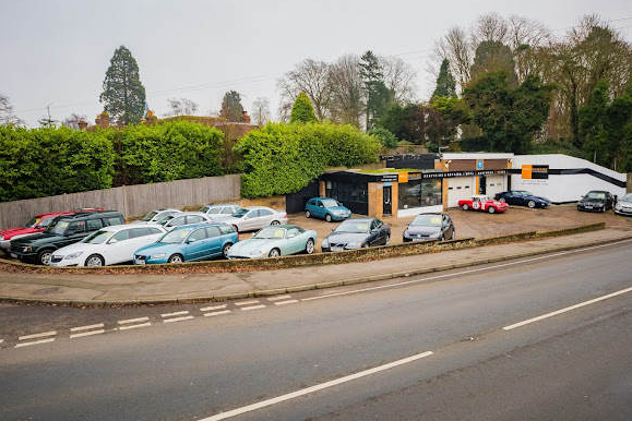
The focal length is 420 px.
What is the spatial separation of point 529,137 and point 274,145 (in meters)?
27.1

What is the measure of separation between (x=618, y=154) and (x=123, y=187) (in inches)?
1708

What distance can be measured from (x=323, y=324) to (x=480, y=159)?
104ft

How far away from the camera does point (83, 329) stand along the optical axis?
8719 millimetres

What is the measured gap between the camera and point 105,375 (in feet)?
21.4

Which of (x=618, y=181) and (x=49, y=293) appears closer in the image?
(x=49, y=293)

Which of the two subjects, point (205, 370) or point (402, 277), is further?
point (402, 277)

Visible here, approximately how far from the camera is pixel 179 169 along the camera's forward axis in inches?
1097

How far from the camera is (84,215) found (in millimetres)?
17575

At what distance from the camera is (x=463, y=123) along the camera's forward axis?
167 ft

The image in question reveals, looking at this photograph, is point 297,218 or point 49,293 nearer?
point 49,293

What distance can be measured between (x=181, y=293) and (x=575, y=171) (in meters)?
37.3

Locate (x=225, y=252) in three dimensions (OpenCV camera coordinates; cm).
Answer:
(-348, 161, 1597)

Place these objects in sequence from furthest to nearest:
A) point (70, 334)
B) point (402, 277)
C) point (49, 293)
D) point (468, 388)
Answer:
point (402, 277) → point (49, 293) → point (70, 334) → point (468, 388)

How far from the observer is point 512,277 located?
13.2m

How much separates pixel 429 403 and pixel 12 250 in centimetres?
1640

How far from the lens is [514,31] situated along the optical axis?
49766 mm

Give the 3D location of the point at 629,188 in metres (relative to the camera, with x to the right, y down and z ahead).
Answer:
(28.10, -2.02, 37.08)

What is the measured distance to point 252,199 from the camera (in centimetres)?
3087

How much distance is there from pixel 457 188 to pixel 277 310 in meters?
28.9

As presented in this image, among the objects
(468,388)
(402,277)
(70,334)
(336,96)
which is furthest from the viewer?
(336,96)

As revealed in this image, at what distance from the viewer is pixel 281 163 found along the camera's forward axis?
102 ft

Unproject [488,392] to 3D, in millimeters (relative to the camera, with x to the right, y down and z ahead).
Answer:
(2433, 2561, 5870)
